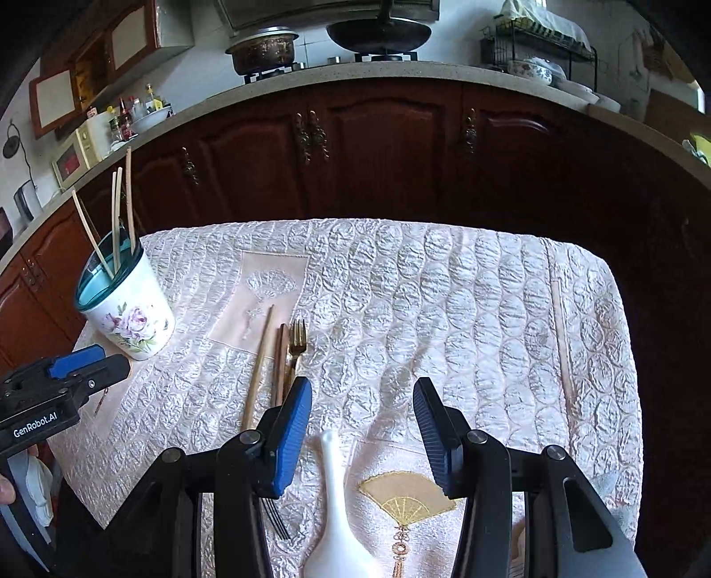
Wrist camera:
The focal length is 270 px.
depth of the white spoon at <337, 511> (cm): 16.3
distance from camera to point <538, 341> (cm): 23.1
point <202, 413> depth (cm): 22.4
point <518, 350> distance from lens (cm): 23.6
point <167, 127> camera distance (cm): 53.5
